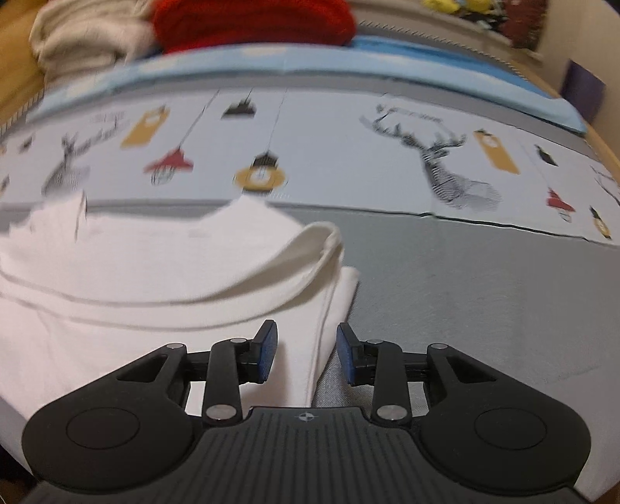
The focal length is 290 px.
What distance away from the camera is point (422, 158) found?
15.13 inches

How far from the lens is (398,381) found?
0.071 metres

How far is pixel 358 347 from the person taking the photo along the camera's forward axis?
0.333 ft

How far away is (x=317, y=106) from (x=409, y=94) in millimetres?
223

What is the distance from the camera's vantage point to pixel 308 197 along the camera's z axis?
330 millimetres

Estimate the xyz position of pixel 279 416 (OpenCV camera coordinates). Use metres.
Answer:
(-0.006, 0.034, 0.057)

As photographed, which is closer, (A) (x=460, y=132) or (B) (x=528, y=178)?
(B) (x=528, y=178)

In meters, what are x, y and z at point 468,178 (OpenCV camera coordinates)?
(0.237, -0.121, 0.366)

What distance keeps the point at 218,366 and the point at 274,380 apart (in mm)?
112

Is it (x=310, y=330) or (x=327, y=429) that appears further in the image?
(x=310, y=330)

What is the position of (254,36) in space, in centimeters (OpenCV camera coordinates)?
(-14.9, -64.7, 64.1)

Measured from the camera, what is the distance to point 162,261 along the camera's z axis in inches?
10.59

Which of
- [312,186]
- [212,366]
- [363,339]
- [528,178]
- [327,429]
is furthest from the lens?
[528,178]

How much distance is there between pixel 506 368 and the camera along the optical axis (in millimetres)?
216

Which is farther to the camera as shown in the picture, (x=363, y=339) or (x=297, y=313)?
(x=363, y=339)

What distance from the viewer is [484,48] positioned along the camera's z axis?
35.37 inches

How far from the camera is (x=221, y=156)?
1.229 ft

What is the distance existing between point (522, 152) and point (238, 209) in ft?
1.806

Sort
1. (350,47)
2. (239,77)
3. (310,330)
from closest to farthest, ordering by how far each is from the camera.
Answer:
(310,330), (239,77), (350,47)

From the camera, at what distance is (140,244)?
28.0cm

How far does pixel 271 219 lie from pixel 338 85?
1.319 feet

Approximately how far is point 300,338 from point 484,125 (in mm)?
579

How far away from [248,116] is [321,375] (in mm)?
420
